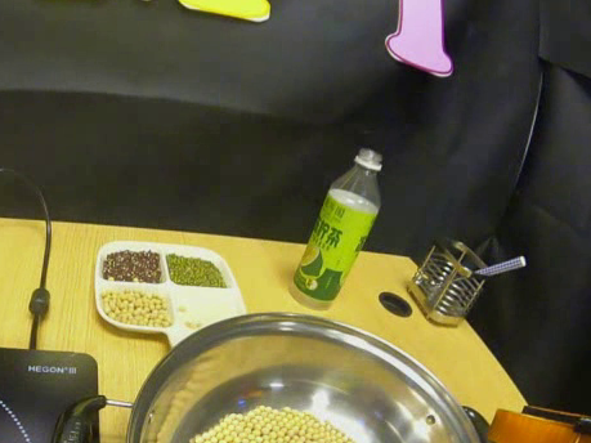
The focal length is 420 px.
what is distance of the surface at (227,253) to the camera
Use centimeters. No need to be exact. Number only.
51
At what distance from the camera does the surface at (264,358) appear, in centimeters? No need to be exact. Number only.
29
How far back from the lens is the surface at (22,376), in centimeters? No need to be exact. Number only.
20
Please tell me the depth of the surface at (72,344) as seen from the camera. Use centimeters. No need to be exact. Number only.
29
For this photo, is the surface at (408,303) or the surface at (94,339) closer to the camera?
surface at (94,339)
Can you tell how far the surface at (254,421) is from the camera, in centimeters? No need to be exact. Number only.
26
